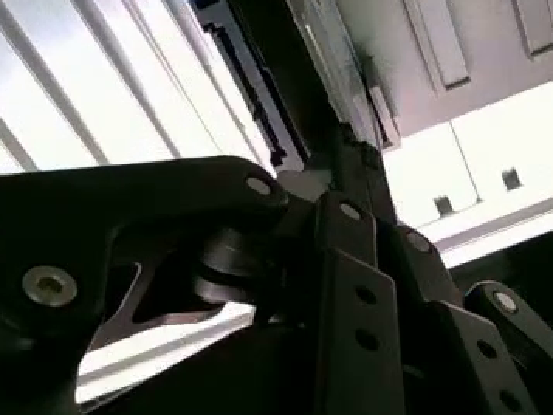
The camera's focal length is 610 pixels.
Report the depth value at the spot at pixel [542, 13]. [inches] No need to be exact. 11 in
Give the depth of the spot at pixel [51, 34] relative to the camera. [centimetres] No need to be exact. 31 cm
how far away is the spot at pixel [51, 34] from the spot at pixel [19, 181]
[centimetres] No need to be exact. 25 cm
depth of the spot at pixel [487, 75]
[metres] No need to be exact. 0.30 m
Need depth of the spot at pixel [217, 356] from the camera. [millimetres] 81 mm
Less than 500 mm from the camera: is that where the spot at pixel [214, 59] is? Yep
